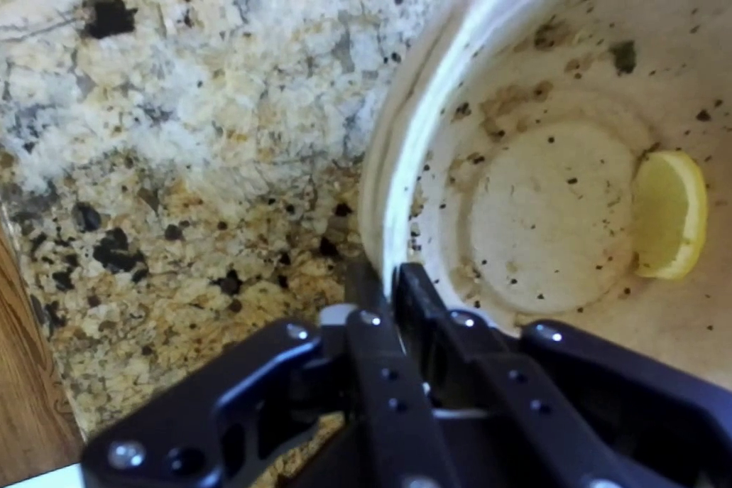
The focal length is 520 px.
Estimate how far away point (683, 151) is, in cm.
20.9
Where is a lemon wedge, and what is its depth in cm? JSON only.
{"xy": [672, 214], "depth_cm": 20.9}
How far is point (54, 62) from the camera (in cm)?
21.3
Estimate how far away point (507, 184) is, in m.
0.224
